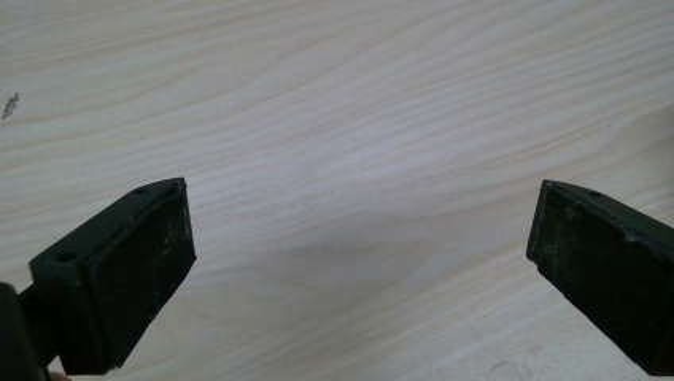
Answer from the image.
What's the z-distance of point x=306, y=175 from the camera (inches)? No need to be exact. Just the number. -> 7
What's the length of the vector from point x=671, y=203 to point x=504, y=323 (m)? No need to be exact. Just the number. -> 0.12
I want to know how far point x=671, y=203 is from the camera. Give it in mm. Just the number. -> 185
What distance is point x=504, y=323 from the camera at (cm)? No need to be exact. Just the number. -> 16
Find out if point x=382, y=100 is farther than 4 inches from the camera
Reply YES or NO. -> YES
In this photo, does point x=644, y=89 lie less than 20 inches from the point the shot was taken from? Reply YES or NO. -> YES
